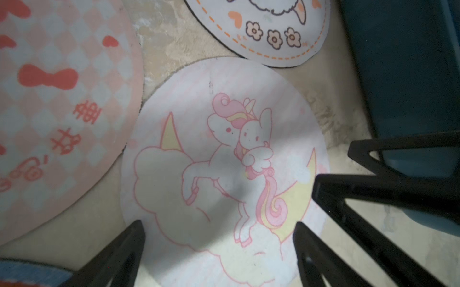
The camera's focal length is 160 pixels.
You're looking through the wrist camera. How would you move to aim straight at the pink unicorn coaster located at <226, 156>? No need to be exact.
Answer: It needs 0 inches right and 1 inch up.
Is the pink unicorn coaster located at <226, 156> beyond where the jaws end up after a 0.87 inches advance along their pointing direction? Reply YES or NO.
Answer: YES
In the wrist view, how should the gripper be shifted to sit in line with the pale pink coaster located at <72, 73>? No need to be exact.
Answer: 3 inches left and 3 inches up to line up with the pale pink coaster located at <72, 73>.
